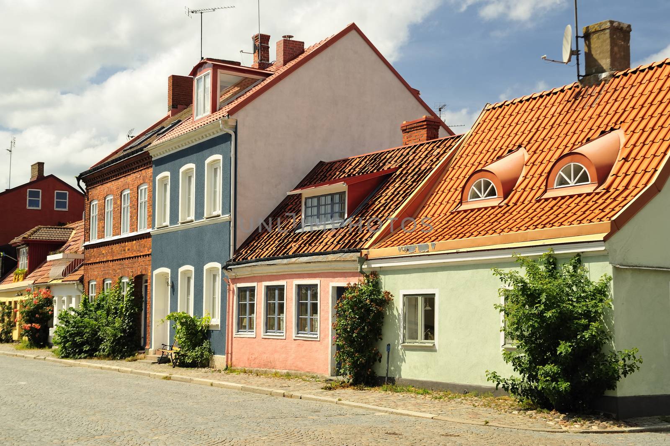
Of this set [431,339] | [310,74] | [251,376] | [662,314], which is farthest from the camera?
[310,74]

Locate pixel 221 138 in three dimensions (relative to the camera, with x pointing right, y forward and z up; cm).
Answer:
(-344, 2417, 257)

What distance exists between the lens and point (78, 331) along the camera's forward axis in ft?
96.8

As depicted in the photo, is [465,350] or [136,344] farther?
[136,344]

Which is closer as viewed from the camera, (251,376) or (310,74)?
(251,376)

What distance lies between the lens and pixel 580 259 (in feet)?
44.4

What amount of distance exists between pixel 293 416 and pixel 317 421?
2.15 ft

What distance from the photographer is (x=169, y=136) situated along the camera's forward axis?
2755cm

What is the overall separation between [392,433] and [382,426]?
79cm

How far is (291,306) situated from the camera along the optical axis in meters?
21.0

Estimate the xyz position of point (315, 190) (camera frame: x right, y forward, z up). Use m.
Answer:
(-0.53, 22.06, 0.90)

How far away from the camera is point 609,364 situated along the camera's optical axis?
12.8m

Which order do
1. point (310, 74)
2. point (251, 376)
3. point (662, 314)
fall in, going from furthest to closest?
point (310, 74) → point (251, 376) → point (662, 314)

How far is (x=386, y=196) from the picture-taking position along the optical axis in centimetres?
2061

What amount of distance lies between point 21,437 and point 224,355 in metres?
12.3

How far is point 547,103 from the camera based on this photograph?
1872cm

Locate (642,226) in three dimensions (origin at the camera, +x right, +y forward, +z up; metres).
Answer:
(5.36, 13.88, -0.06)

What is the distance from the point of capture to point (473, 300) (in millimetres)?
15695

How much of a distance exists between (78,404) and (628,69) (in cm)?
1336

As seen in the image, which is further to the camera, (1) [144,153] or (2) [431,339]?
(1) [144,153]

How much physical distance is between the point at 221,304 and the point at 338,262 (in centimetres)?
606

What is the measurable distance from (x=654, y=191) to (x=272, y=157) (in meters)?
12.9

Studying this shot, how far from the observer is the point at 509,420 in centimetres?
1288
